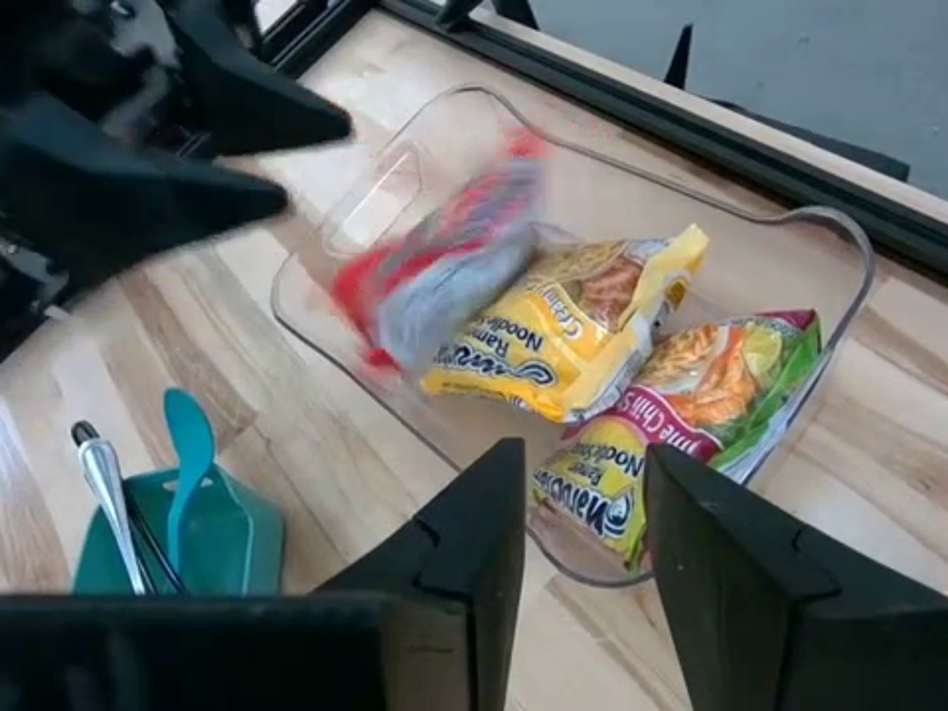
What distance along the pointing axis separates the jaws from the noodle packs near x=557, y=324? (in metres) 0.185 m more.
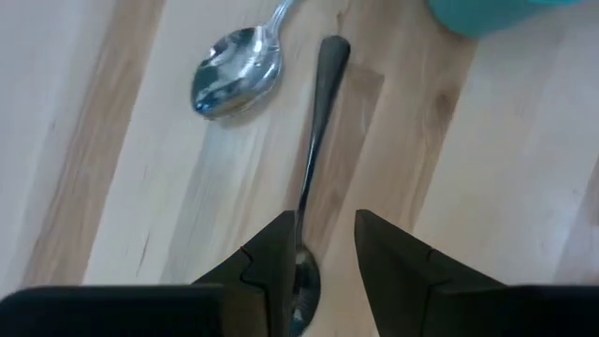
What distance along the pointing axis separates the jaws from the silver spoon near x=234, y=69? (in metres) 0.067 m more.
